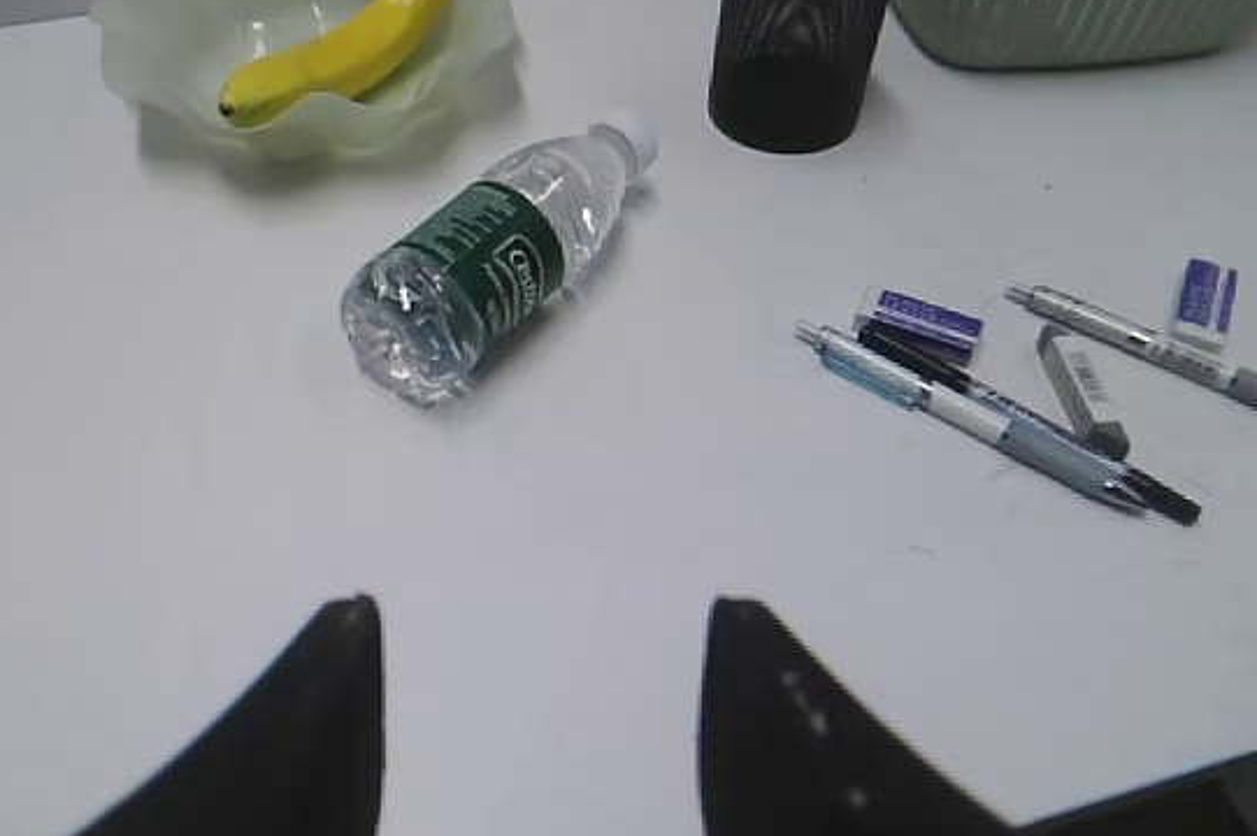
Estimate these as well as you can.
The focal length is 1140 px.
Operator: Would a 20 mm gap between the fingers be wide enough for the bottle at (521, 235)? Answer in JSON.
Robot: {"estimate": false}
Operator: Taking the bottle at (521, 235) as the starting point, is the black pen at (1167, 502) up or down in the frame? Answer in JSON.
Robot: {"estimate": "down"}
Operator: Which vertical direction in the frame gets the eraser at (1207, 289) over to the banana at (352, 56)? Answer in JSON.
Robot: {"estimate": "up"}
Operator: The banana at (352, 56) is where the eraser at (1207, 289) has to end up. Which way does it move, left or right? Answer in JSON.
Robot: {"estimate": "left"}
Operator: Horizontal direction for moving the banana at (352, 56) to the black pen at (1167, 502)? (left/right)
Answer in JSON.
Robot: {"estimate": "right"}
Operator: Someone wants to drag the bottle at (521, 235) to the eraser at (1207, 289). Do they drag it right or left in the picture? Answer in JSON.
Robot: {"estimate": "right"}
